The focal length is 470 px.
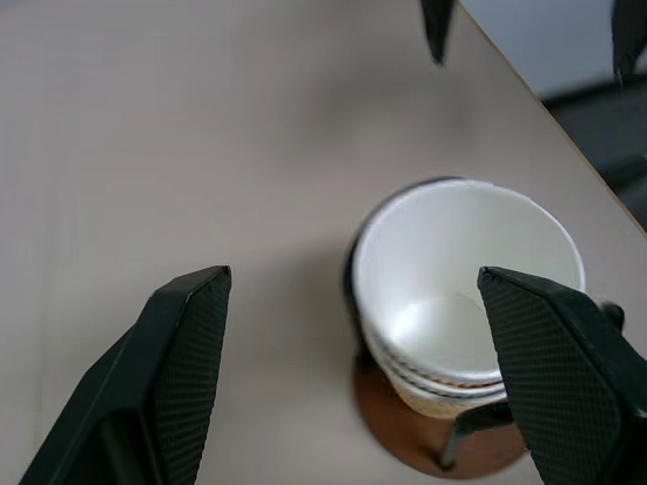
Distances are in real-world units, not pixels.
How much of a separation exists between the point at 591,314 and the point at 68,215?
387mm

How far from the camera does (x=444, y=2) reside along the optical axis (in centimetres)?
18.7

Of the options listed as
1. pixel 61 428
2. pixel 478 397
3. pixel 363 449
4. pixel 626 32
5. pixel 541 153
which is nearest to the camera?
pixel 61 428

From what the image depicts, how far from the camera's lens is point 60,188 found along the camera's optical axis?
0.382 meters

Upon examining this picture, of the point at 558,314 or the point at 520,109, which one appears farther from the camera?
the point at 520,109

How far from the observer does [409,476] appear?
24.7 centimetres

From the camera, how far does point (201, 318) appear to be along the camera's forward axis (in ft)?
0.264

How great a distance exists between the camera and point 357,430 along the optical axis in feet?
0.853

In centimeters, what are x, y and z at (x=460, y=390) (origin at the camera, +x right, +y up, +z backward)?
(4.7, -5.2, -16.1)

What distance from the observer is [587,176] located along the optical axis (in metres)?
0.323

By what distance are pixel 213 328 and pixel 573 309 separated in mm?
63

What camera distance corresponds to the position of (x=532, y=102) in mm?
358

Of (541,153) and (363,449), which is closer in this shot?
(363,449)

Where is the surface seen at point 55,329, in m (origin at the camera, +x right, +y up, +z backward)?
(-0.190, -0.062, -0.317)

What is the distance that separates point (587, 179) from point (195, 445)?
0.329 metres

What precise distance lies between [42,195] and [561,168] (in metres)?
0.410

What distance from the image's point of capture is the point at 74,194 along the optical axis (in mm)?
377

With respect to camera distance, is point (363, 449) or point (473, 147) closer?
point (363, 449)

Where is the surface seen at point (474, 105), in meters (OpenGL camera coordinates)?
(0.117, 0.106, -0.361)

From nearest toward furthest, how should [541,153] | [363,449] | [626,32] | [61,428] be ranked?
1. [61,428]
2. [626,32]
3. [363,449]
4. [541,153]

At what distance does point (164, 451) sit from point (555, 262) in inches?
6.16

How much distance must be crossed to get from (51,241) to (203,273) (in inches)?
12.74

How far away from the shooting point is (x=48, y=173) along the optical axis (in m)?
0.393
